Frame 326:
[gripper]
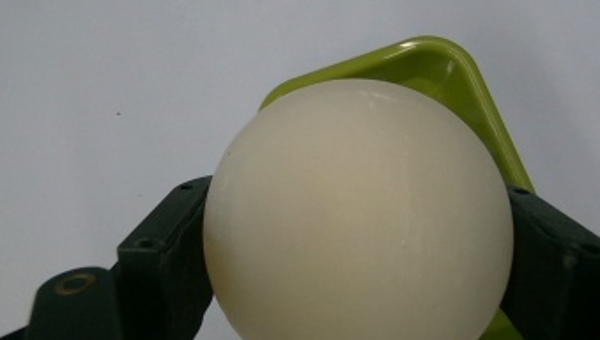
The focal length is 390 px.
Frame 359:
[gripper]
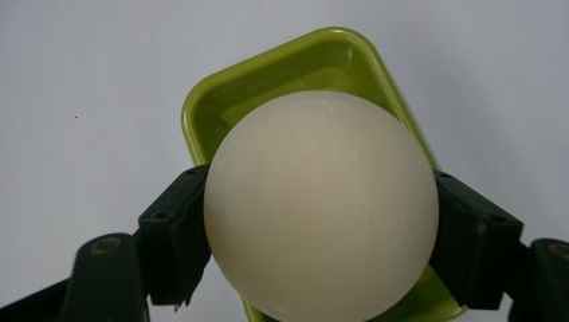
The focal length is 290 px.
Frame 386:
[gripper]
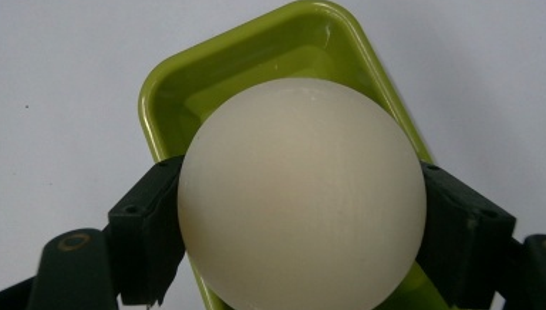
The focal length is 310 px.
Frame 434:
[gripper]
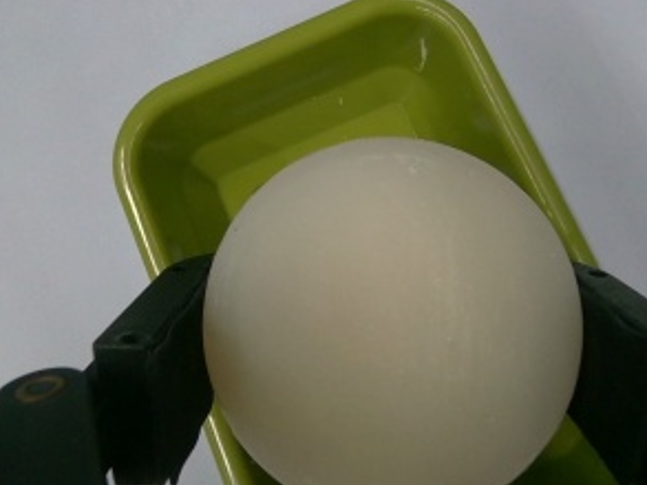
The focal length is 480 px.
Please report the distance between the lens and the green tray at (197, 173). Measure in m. 0.131 metres
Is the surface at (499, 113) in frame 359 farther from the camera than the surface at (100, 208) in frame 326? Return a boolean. false
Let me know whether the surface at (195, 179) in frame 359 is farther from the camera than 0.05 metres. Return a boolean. true
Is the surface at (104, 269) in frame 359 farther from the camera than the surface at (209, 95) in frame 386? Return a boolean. false
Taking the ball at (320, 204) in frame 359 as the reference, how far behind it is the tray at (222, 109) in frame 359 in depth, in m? 0.075 metres
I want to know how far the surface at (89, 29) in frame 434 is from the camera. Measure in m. 0.163 metres
